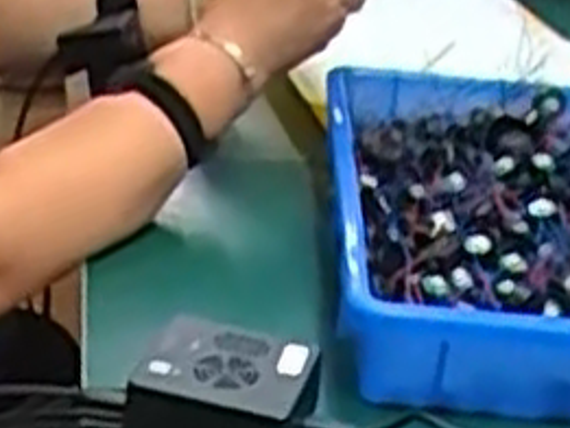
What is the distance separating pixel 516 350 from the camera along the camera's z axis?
73.8cm

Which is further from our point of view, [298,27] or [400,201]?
[298,27]

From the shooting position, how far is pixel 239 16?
0.981 meters

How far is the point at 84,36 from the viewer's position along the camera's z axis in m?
1.235

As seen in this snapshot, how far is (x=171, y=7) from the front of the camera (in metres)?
1.204

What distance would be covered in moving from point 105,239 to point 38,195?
0.057 metres

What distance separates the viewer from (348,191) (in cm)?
86.3

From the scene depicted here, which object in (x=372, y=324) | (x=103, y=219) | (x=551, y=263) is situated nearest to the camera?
(x=372, y=324)

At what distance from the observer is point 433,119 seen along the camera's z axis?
3.328ft

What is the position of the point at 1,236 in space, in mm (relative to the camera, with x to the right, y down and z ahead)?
(-173, 14, 873)

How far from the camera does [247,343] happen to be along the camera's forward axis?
70.2 cm

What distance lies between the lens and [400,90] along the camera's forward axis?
105.1cm

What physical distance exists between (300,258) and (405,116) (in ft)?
0.411

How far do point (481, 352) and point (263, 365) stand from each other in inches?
4.76

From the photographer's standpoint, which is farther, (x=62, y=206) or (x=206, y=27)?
(x=206, y=27)

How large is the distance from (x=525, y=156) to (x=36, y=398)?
37.1 centimetres

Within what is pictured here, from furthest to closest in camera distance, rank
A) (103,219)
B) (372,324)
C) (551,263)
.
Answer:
(103,219) → (551,263) → (372,324)

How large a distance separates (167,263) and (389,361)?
0.845 feet

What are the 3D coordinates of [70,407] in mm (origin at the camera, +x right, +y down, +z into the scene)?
(-109, 99, 730)

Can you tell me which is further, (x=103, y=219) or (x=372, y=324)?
(x=103, y=219)

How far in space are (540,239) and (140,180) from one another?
0.255m

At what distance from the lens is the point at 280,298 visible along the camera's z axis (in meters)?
1.019

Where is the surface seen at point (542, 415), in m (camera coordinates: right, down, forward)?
(0.133, 0.105, 0.755)
